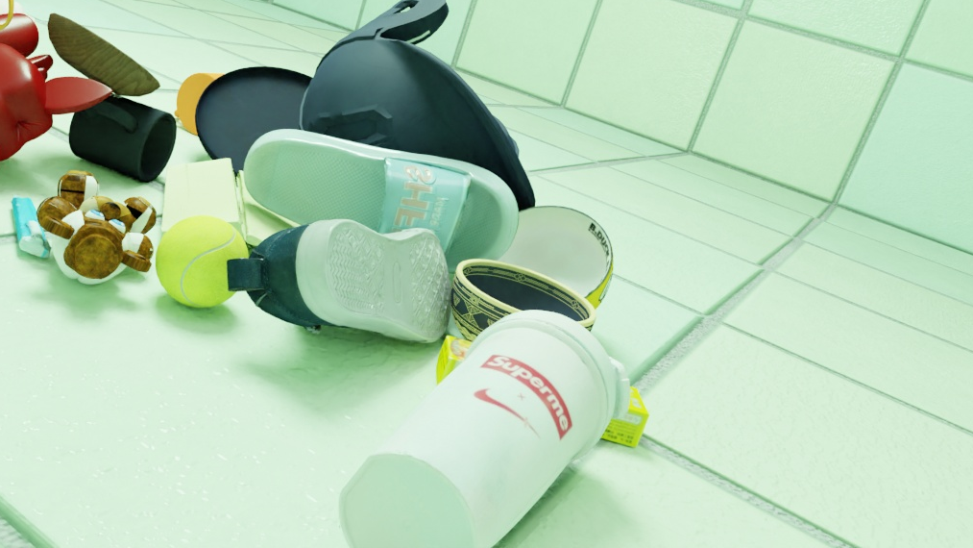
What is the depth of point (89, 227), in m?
0.59
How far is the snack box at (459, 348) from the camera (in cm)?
62.7
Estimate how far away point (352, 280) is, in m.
0.61
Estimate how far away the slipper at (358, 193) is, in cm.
75.9
